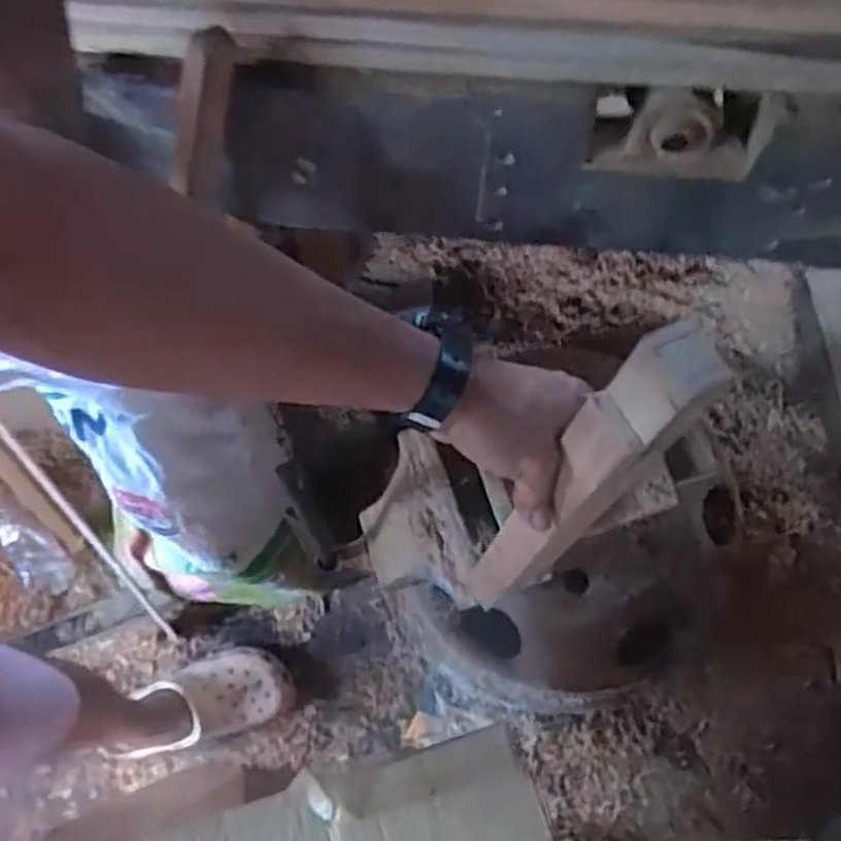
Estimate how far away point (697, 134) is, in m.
0.61
